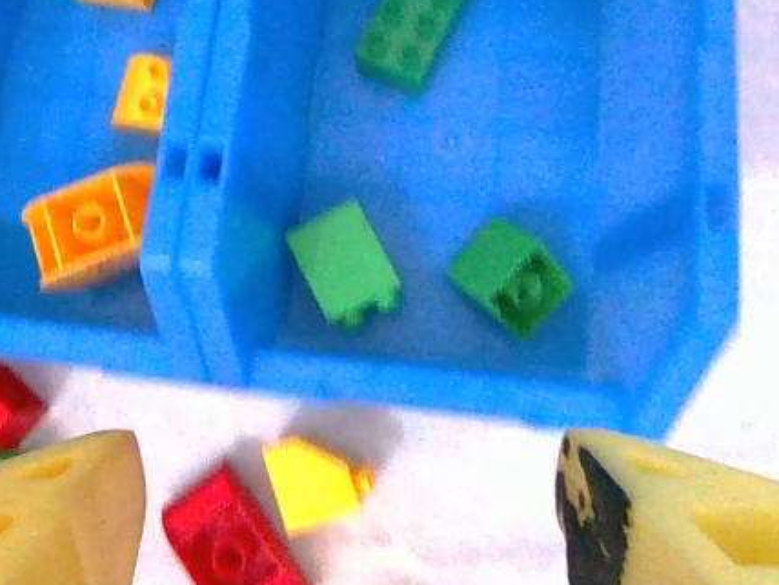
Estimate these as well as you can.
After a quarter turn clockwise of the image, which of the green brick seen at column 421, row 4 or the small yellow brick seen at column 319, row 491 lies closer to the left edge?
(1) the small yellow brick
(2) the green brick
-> 1
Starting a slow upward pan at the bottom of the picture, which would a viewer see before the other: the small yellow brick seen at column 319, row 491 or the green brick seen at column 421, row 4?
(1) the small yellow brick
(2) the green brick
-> 1
